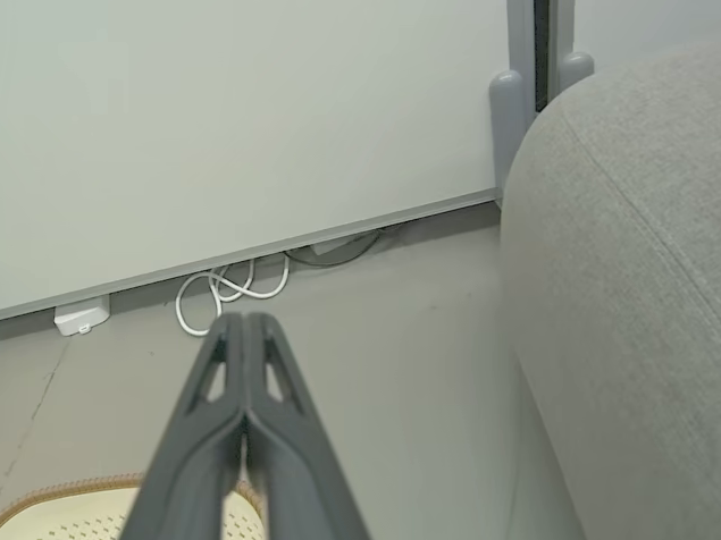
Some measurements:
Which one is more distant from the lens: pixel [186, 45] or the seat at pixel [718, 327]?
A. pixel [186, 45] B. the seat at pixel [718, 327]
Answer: A
